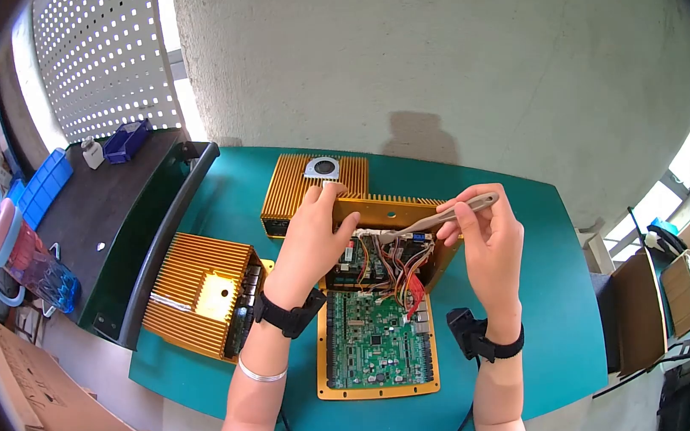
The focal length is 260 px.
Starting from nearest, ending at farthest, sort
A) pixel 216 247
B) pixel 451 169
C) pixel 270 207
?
pixel 216 247, pixel 270 207, pixel 451 169

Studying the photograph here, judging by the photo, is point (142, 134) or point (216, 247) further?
point (142, 134)

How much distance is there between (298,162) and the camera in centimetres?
50.0

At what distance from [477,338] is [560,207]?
58.2 cm

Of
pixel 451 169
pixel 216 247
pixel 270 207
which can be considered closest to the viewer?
pixel 216 247

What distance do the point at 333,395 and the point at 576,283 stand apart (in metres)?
0.574

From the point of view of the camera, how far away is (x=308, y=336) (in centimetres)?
36.1

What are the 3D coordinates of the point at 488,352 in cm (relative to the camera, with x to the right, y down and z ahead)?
(15.4, 14.7, 22.3)

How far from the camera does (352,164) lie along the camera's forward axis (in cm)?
50.7

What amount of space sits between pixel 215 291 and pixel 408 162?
0.530 metres

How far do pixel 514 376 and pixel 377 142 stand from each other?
1.808ft

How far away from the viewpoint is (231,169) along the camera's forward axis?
585 millimetres

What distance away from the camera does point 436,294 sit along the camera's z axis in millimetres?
409

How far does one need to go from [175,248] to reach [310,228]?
0.275 m

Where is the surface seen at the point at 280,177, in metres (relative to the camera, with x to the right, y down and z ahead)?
(-0.121, -0.071, 0.476)

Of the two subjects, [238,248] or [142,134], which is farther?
[142,134]

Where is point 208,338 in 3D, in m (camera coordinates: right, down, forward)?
(-0.191, 0.165, 0.295)

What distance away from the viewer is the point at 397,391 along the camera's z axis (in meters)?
0.313

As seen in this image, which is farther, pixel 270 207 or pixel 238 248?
pixel 270 207

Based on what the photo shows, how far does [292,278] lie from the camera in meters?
0.256

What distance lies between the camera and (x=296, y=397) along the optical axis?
0.299m

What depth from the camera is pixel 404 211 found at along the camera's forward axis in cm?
34.3

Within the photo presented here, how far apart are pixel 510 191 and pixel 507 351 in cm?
53.2
